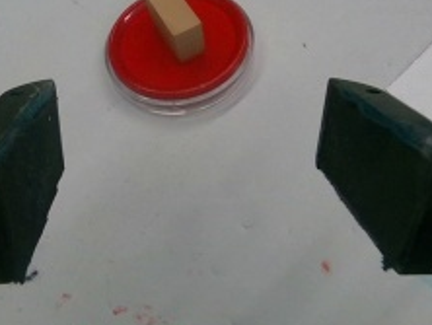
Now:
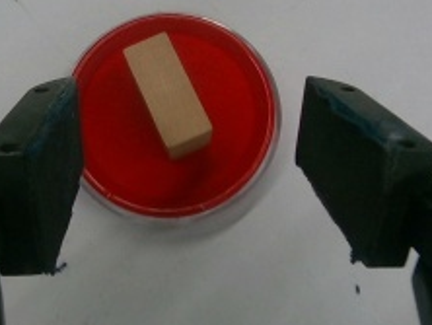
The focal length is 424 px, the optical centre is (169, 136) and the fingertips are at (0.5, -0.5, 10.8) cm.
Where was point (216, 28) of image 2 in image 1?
out of view
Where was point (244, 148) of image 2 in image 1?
[228, 53]
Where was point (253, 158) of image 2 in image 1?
[235, 56]
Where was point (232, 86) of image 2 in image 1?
[219, 20]
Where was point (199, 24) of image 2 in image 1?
out of view
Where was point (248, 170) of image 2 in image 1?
[231, 65]
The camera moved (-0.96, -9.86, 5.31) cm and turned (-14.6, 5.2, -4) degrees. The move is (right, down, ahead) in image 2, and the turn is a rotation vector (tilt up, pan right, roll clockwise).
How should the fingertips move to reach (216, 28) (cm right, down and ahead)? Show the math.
In image 1: out of view, so can't triangulate
Depth ≈ 15.8 cm
Right of the camera = (x − centre x) × depth ÷ focal length = (216 − 169) × 15.8 ÷ 424 = 1.8 cm
Down from the camera = (y − centre y) × depth ÷ focal length = (28 − 136) × 15.8 ÷ 424 = -4.0 cm
Offset = (right, down, depth) − fingertips = (1.8, -4.0, 15.8) − (0.5, -0.5, 10.8) = (1.3, -3.5, 5.0) cm
If I closed now, would that point be between the fingertips? no
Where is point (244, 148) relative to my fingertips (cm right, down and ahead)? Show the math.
In image 1: (228, 53)
Lens distortion: small
With the camera's turn undone = (228, 53) rotated by (14.6, -5.2, 4) degrees = (202, -63)
Disparity in y = -63 − 148 = -211 px
Pixels from centre = -63 − 136 = -199 px
Depth = (focal length × move down − pixels from centre × move ahead) ÷ disparity = (424 × (-9.86) − (-199) × 5.31) ÷ (-211) = (-4180.64 − (-1056.69)) ÷ (-211) = -3123.95 ÷ (-211) = 14.8 cm
Right of the camera = (x − centre x) × depth ÷ focal length = (244 − 169) × 14.8 ÷ 424 = 2.6 cm
Down from the camera = (y − centre y) × depth ÷ focal length = (148 − 136) × 14.8 ÷ 424 = 0.4 cm
Offset = (right, down, depth) − fingertips = (2.6, 0.4, 14.8) − (0.5, -0.5, 10.8) = (2.1, 0.9, 4.0) cm
If I closed now, would that point be between the fingertips? no
